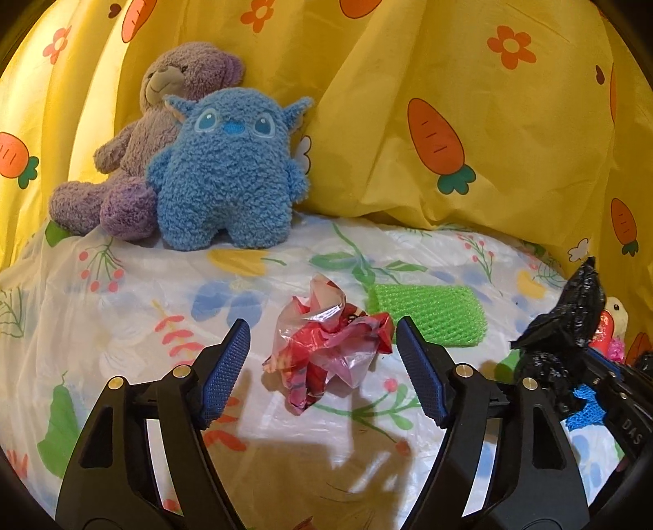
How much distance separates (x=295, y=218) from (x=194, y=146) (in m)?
0.172

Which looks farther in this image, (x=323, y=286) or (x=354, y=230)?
(x=354, y=230)

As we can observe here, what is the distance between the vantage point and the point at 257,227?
0.272 meters

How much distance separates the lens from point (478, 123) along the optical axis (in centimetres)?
28.1

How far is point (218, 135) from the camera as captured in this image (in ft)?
0.739

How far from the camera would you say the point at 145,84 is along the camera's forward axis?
0.255 m

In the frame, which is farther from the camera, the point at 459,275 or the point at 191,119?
the point at 459,275

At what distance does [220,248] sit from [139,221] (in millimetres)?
106

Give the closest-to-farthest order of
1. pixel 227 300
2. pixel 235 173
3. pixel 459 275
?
pixel 227 300, pixel 235 173, pixel 459 275

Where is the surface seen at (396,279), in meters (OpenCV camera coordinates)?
(0.083, 0.022, 0.270)

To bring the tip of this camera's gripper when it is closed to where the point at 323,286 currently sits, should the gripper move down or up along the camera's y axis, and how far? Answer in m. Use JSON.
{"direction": "up", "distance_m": 0.019}

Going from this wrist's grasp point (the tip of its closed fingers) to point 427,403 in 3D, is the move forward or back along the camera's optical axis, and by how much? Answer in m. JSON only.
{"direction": "back", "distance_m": 0.058}

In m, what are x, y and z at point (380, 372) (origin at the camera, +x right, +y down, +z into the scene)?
(0.045, 0.089, 0.179)

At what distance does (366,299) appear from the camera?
24.1 centimetres

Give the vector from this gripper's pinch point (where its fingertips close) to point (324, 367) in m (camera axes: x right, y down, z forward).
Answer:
(0.001, 0.026, 0.001)

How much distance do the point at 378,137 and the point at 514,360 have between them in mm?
292

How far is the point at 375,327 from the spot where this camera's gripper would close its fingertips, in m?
0.033

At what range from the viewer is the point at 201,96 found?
0.298 metres

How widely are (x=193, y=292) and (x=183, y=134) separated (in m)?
0.179

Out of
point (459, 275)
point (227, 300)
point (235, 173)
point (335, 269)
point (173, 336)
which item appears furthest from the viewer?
point (459, 275)

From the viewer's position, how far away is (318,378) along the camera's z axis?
133 millimetres

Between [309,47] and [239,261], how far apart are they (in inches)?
11.60

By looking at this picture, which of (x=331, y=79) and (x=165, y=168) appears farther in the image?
(x=331, y=79)

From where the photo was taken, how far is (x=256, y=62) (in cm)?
30.1

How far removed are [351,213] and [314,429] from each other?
0.266 metres

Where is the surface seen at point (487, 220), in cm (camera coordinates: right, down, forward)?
(27.3, -6.6, 34.5)

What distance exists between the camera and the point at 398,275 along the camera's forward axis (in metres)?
0.276
